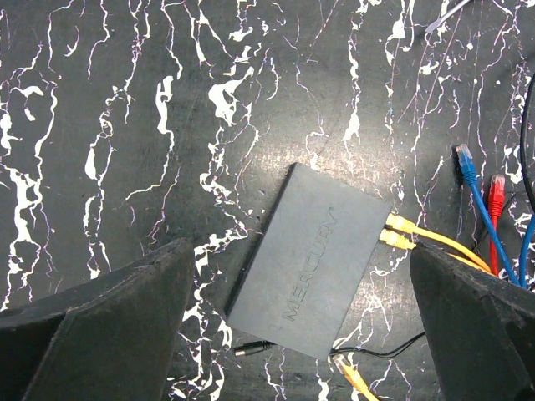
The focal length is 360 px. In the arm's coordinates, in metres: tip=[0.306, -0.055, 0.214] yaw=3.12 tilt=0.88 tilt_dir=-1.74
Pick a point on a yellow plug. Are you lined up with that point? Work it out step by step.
Yellow plug: pixel (346, 369)
Where the gripper would land, going straight down: (267, 222)
Error right in the picture ~ 0.077 m
Error up in the picture ~ -0.145 m
Picture right, in the arm's axes = (cos(yaw), sin(yaw)) = (cos(3.12), sin(3.12)) = (-1.000, 0.022)
Picture up, in the arm's axes = (-sin(yaw), cos(yaw)) = (-0.022, -1.000)
Move = error right * picture right + error up * picture up = 0.077 * (-1.000, 0.022) + (-0.145) * (-0.022, -1.000) = (-0.074, 0.147) m
Target = tip + move = (0.306, -0.055) + (-0.074, 0.147) = (0.232, 0.092) m
Distance to move = sqrt((-0.074)**2 + 0.147**2) = 0.165 m
Lined up (within 0.02 m)? 0.165 >= 0.02, so no
